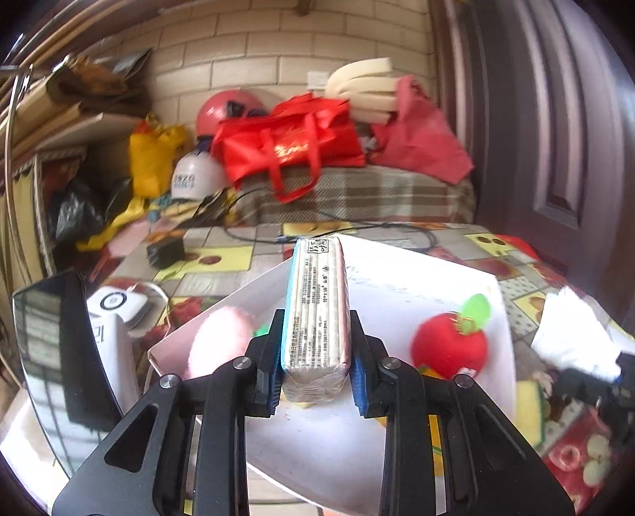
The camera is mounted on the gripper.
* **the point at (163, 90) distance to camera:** 68.0 centimeters
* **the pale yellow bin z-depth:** no pale yellow bin in this image
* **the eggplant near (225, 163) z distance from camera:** can't see any eggplant
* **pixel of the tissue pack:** (316, 307)
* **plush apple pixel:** (447, 342)
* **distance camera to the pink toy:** 14.3 centimeters
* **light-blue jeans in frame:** N
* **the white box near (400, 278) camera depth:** 32.1 centimeters
